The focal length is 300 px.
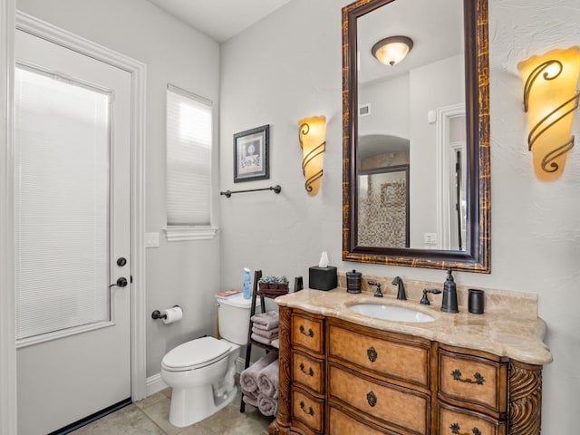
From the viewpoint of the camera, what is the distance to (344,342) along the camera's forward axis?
55.1 inches

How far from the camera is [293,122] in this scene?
7.28 ft

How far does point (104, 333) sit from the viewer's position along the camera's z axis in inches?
80.1

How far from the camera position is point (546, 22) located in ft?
4.28

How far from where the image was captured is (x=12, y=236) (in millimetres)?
1022

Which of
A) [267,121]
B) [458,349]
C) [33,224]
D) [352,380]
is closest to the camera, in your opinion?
[458,349]

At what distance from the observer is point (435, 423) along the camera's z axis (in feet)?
3.74

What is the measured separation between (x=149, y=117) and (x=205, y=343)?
173 cm

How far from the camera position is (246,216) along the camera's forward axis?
2.54 m

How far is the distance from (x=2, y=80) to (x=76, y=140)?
40.0 inches

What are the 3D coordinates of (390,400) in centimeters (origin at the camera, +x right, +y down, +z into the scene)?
(42, 76, 125)

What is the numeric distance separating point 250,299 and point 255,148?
120cm

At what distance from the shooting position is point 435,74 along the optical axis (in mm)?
1598

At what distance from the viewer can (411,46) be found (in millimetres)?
1681

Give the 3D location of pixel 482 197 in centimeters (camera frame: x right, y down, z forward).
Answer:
(92, -10, 144)

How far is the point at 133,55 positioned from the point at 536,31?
7.94 ft

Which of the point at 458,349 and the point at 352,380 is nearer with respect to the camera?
the point at 458,349

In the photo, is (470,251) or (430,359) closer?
(430,359)

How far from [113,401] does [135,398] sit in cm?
14

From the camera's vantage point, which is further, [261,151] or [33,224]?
[261,151]

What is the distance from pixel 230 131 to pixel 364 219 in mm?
1507

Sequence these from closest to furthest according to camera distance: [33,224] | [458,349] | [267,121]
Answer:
[458,349] → [33,224] → [267,121]

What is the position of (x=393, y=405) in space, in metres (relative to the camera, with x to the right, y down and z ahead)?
(0.43, 0.77, 1.24)
